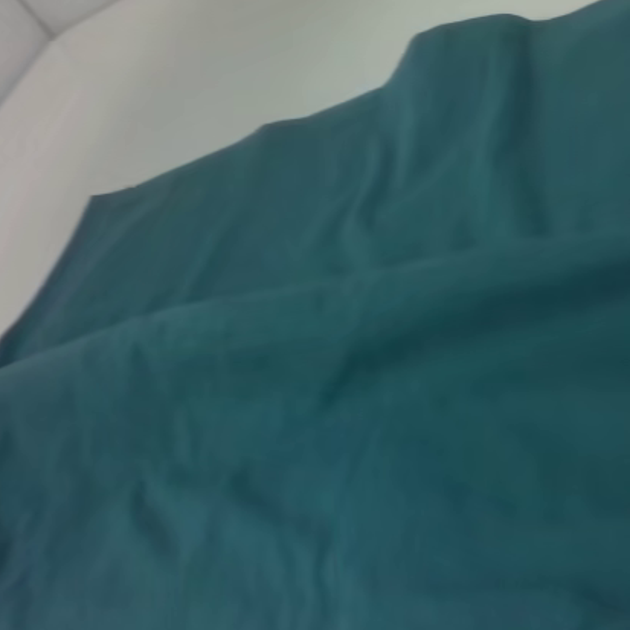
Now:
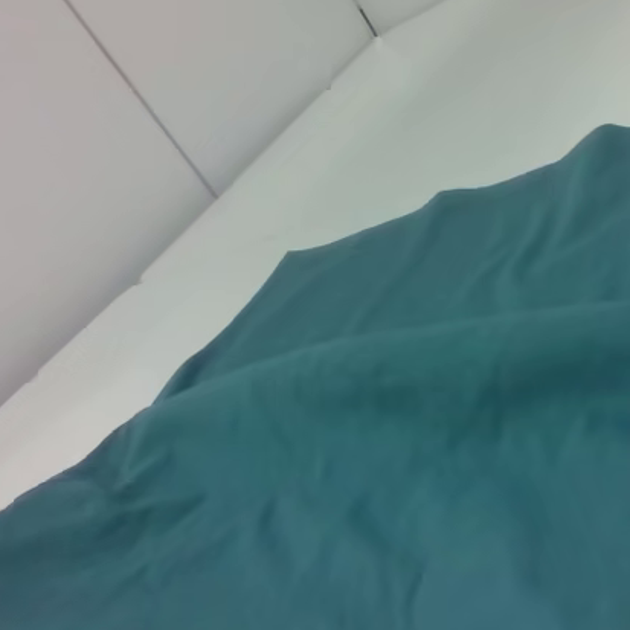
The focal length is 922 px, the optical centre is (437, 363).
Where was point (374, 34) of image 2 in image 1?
[48, 34]
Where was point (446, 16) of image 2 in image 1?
[129, 21]
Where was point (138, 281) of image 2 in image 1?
out of view
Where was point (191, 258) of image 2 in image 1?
out of view
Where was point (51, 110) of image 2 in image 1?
out of view
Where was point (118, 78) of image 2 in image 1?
out of view
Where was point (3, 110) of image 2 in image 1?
out of view
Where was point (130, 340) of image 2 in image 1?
out of view
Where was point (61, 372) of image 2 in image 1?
out of view
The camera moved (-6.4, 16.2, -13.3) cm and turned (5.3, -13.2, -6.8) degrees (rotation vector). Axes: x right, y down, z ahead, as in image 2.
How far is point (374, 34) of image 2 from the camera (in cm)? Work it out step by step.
Match in image 1: (48, 34)
Lens distortion: small
Without the rotation = (48, 34) rotated by (-5.3, 13.2, 6.8) degrees = (319, 116)
Shift in y = 116 - 34 = 82 px
Pixels from centre = 116 - 363 = -247 px
Depth = (focal length * move down - pixels from centre * move ahead) / shift = (922 * 16.2 - (-247) * (-13.3)) / 82 = (14936.4 - 3285.1) / 82 = 11651.3 / 82 = 142.1 cm
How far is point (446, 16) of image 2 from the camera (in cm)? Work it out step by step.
Match in image 1: (129, 21)
Lens distortion: small
Without the rotation = (129, 21) rotated by (-5.3, 13.2, 6.8) degrees = (391, 108)
Shift in y = 108 - 16 = 92 px
Pixels from centre = 108 - 363 = -255 px
Depth = (focal length * move down - pixels from centre * move ahead) / shift = (922 * 16.2 - (-255) * (-13.3)) / 92 = (14936.4 - 3391.5) / 92 = 11544.9 / 92 = 125.5 cm
